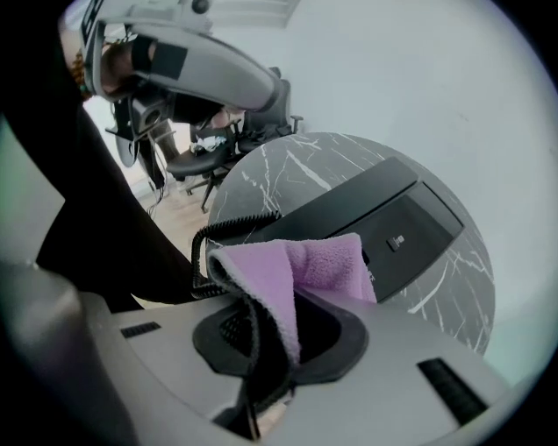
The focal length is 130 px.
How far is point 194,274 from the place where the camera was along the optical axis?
0.604 feet

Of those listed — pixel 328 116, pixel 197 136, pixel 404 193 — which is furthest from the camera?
pixel 197 136

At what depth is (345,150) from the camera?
0.359 meters

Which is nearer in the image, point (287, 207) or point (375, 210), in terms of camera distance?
point (375, 210)

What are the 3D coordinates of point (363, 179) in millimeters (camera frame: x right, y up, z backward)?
(96, 50, -131)

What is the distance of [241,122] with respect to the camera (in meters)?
1.130

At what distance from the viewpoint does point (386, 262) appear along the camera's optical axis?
9.2 centimetres

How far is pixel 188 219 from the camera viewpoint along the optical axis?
42.99 inches

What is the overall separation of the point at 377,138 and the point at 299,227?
2.648ft

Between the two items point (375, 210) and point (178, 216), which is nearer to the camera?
point (375, 210)

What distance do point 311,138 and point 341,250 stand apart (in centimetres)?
45.5

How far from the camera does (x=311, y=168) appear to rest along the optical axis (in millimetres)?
284

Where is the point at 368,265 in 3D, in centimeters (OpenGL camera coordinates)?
(7.7, -3.6, -9.8)

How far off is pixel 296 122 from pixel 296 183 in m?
1.127

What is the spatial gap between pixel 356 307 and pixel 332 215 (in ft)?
0.284

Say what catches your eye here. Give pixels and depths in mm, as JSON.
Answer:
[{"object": "folded purple cloth", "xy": [302, 266], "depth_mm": 100}, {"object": "black desk phone", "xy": [384, 213], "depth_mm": 107}]

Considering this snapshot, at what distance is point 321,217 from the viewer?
0.132m

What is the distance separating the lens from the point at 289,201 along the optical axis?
222 mm
